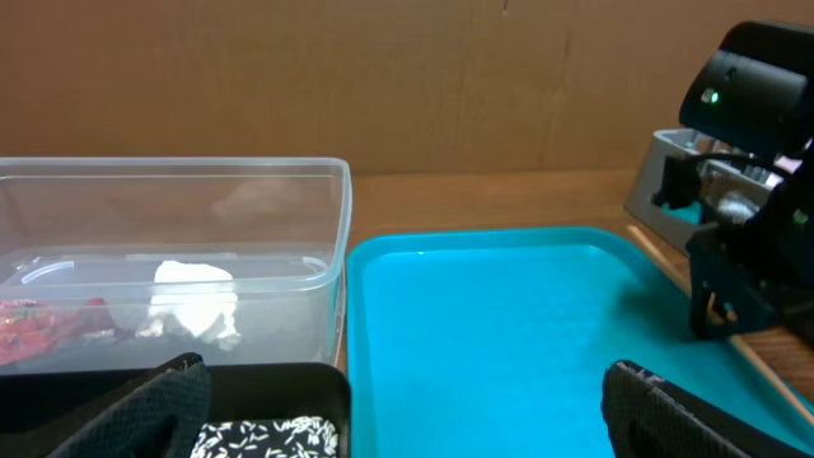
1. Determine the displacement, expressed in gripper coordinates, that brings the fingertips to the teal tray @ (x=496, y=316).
Move 7.6 centimeters to the right, 15.0 centimeters down and 21.6 centimeters forward.
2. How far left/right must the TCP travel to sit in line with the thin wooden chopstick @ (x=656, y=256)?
Estimate: 27.3 centimeters to the right.
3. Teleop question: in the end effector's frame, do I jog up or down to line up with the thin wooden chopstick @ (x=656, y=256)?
It's down.
